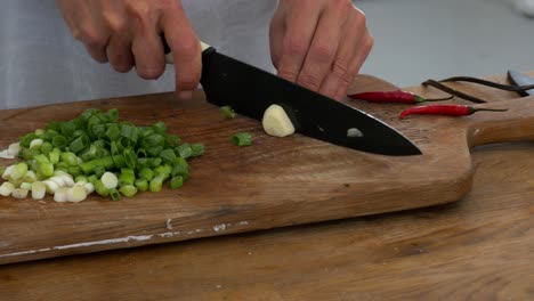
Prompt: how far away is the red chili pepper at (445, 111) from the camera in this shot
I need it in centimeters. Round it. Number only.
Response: 104

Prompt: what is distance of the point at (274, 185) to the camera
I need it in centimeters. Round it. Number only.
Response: 93

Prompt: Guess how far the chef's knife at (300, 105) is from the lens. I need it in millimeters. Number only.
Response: 1008

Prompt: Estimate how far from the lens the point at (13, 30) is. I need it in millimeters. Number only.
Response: 1146

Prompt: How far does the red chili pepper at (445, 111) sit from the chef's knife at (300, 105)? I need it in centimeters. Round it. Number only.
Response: 13

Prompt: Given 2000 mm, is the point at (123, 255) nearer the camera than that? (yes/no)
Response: Yes

